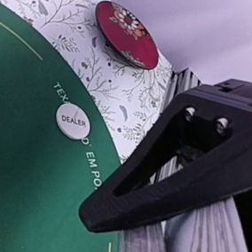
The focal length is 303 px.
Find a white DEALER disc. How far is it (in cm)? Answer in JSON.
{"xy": [74, 121], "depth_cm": 35.2}
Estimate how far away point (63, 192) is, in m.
0.298
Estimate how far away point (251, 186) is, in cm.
10.1
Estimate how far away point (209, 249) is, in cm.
8.8
